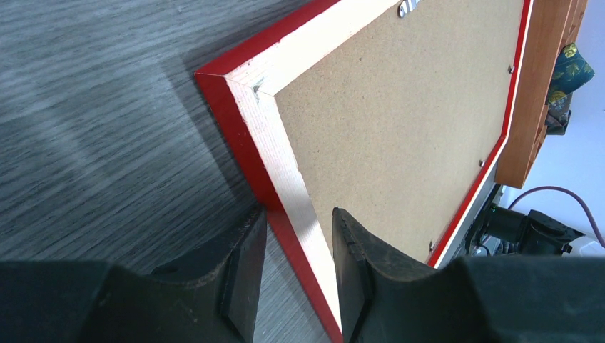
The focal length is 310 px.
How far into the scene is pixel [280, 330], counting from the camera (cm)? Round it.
19 cm

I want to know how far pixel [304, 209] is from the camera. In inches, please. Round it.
6 in

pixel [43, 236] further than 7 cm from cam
Yes

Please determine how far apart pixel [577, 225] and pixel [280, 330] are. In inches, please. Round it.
39 in

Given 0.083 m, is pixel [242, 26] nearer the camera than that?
No

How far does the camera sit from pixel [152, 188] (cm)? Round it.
11 cm

